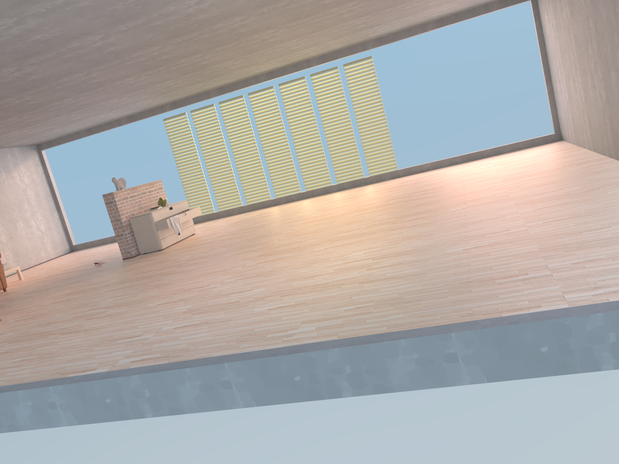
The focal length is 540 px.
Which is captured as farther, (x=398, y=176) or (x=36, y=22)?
(x=398, y=176)

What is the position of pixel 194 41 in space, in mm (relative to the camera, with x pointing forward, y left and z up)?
(6170, 1318, 2195)

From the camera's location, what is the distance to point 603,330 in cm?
204

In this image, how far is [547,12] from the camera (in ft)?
26.1

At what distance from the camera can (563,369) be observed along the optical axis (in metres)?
2.11

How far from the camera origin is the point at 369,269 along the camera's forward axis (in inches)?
159

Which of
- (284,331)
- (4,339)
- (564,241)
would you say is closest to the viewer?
(284,331)

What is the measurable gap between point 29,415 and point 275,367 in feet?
4.92

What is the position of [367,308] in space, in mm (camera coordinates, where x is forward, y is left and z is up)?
(3185, -347, -454)

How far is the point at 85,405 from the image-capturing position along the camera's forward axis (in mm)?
2804

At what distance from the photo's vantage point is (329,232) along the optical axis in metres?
6.07

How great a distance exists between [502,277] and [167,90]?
7.46 metres

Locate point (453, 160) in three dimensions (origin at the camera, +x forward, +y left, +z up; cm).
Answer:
(952, -256, 127)

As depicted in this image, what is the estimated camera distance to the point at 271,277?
15.1 feet

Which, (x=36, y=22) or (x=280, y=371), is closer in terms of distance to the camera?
(x=280, y=371)

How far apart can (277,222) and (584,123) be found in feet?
14.5

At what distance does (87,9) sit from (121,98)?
4.62 metres

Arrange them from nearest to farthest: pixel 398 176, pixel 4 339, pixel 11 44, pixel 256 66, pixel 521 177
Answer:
1. pixel 11 44
2. pixel 4 339
3. pixel 521 177
4. pixel 256 66
5. pixel 398 176

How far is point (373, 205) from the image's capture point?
7.21 meters

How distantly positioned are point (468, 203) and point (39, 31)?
14.1 feet

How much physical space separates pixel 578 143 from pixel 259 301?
233 inches

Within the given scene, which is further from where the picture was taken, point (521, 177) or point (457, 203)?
point (521, 177)

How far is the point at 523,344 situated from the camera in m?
2.13
